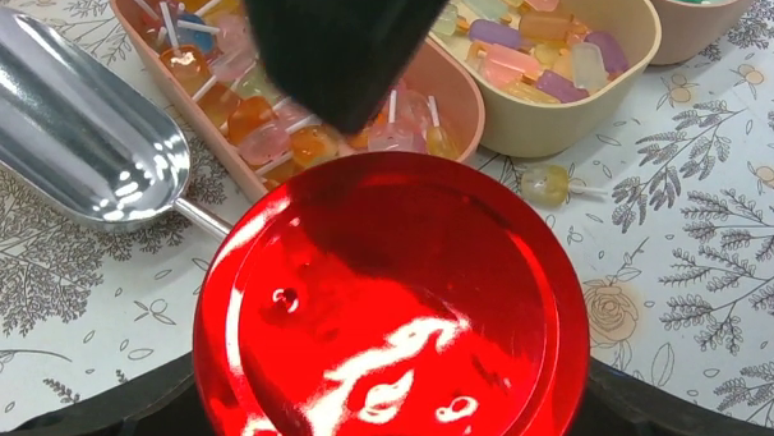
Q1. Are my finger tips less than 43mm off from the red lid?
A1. Nope.

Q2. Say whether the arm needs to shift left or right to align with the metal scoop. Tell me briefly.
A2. The metal scoop lies to the gripper's left.

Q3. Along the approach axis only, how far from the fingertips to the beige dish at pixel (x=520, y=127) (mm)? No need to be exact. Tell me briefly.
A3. The gripper's remaining advance to be level with the beige dish at pixel (x=520, y=127) is 109mm.

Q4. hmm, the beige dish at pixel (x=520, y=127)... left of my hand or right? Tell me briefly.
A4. To grasp the beige dish at pixel (x=520, y=127), the jaws have to slide right.

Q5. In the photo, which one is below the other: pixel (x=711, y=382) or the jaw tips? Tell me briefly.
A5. Pixel (x=711, y=382) appears below the jaw tips in the photo.

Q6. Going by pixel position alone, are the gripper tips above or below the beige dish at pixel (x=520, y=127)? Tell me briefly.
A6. In the image, the gripper tips are below the beige dish at pixel (x=520, y=127).

